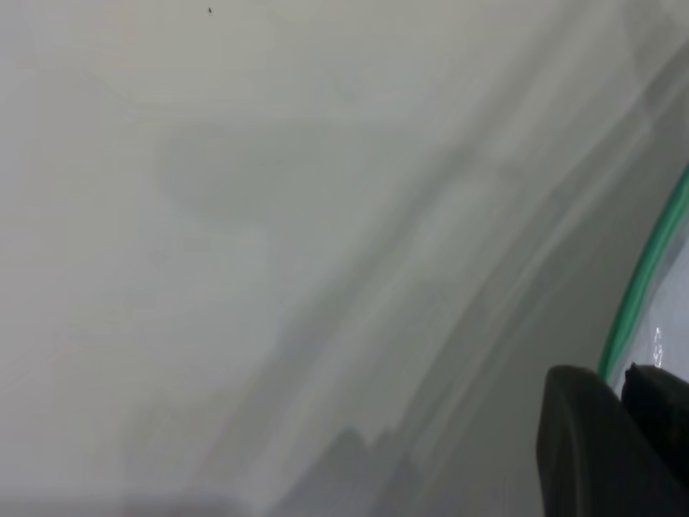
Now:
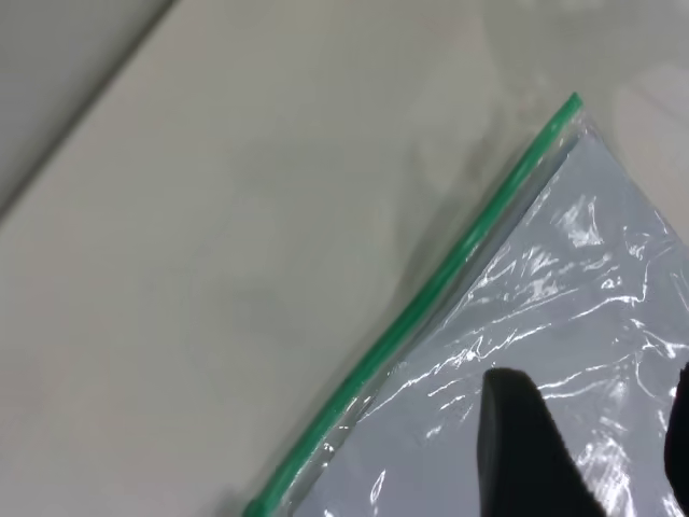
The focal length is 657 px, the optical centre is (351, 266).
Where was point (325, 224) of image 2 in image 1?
out of view
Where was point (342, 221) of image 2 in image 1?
out of view
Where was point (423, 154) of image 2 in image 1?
out of view
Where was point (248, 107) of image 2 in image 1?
out of view
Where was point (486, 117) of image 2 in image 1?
out of view
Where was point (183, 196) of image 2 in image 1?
out of view
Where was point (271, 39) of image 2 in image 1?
out of view
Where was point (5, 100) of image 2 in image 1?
out of view
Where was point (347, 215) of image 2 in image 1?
out of view
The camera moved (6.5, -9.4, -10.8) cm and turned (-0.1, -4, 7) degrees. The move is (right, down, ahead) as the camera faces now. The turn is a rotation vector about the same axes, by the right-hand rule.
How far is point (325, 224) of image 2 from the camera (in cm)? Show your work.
Same point in image 1: out of view, so can't triangulate
Depth by eye: about 33.6 cm
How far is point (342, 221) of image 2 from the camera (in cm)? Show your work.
Same point in image 1: out of view, so can't triangulate
Depth by eye: about 33.9 cm
